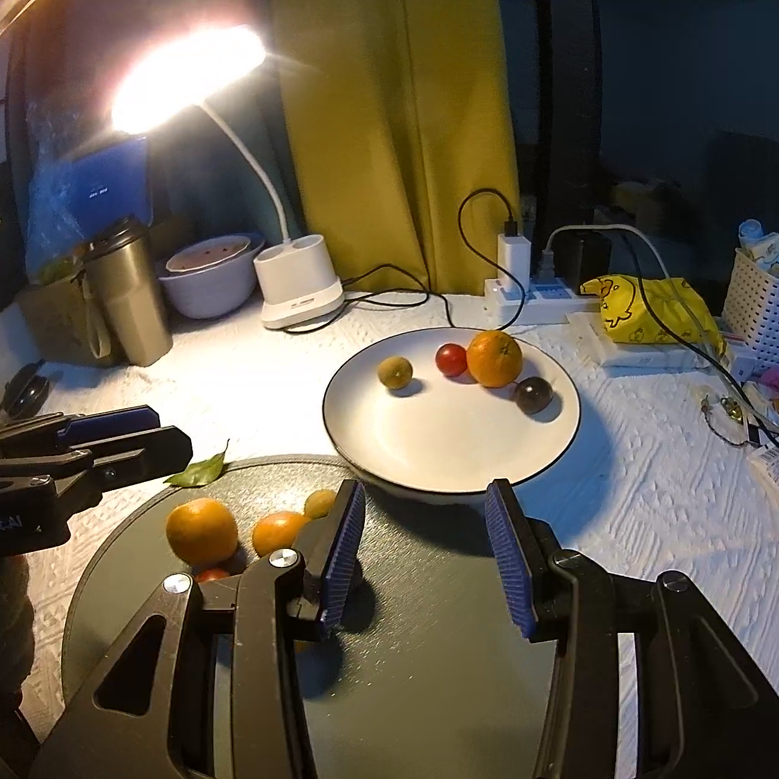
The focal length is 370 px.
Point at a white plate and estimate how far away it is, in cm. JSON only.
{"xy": [441, 436], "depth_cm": 25.5}
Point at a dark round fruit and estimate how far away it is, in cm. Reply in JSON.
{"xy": [534, 393], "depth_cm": 25.4}
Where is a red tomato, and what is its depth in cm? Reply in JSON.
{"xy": [451, 355], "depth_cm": 29.3}
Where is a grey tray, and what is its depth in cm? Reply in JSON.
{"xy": [428, 682], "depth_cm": 13.2}
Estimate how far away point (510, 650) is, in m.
0.142
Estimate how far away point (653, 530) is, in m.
0.185
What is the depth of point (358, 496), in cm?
10.8
